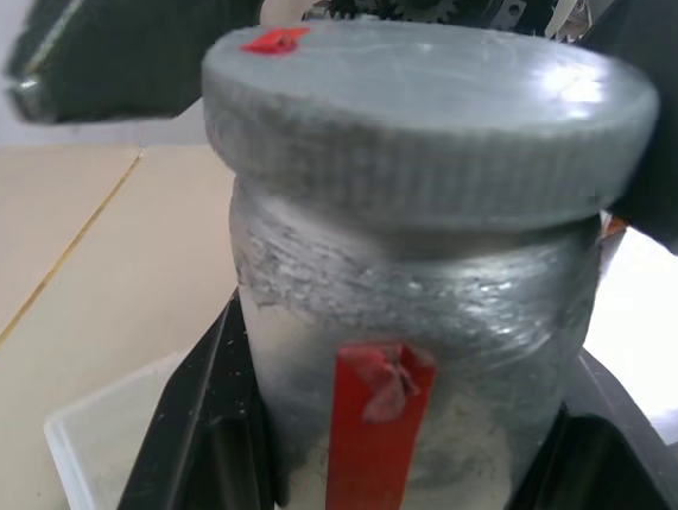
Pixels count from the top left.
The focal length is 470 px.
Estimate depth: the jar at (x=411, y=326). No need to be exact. 53 mm
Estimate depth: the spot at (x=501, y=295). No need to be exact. 54 mm
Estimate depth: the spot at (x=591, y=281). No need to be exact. 58 mm
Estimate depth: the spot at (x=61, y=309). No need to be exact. 337 mm
